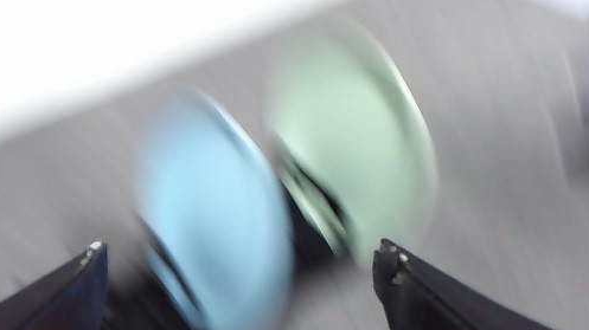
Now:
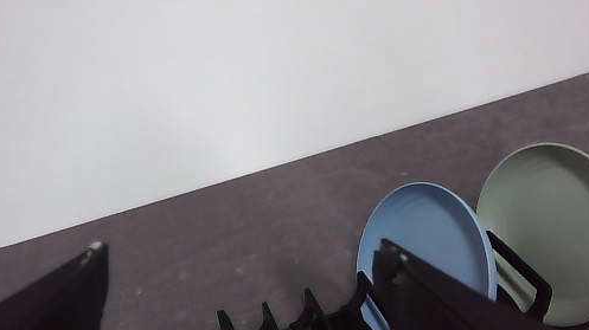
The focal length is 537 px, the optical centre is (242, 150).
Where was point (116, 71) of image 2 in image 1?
out of view
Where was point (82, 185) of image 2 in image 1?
out of view
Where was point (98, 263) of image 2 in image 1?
on the gripper
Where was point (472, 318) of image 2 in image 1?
on the gripper
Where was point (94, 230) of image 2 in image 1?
out of view
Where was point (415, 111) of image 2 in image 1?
[216, 11]
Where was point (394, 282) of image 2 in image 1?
on the gripper
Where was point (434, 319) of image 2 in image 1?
on the gripper
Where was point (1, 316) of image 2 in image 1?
on the gripper
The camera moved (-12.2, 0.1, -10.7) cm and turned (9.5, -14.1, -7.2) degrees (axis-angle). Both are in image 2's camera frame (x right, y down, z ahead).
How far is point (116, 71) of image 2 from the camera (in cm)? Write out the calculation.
Match in image 1: out of view, so can't triangulate
Depth by eye ≈ 81.4 cm
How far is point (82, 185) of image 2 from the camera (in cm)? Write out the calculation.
Match in image 1: out of view, so can't triangulate
Depth by eye ≈ 87.2 cm
